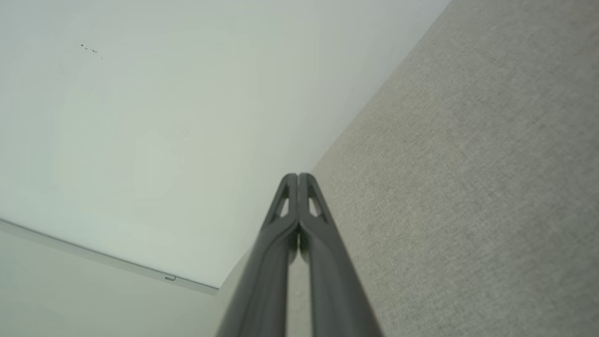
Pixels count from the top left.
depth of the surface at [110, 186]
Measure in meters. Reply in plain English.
The surface at [110, 186] has a depth from the camera of 0.789 m.
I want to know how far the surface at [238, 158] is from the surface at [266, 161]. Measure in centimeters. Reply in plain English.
The distance of the surface at [238, 158] from the surface at [266, 161] is about 7.3 cm.
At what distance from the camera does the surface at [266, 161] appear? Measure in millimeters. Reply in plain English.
The camera sees the surface at [266, 161] at a depth of 730 mm.
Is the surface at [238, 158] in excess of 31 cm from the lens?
Yes
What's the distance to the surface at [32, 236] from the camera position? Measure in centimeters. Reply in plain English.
The distance from the camera to the surface at [32, 236] is 92.4 cm.
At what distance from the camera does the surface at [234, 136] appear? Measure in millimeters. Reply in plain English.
Looking through the camera, the surface at [234, 136] is about 686 mm away.
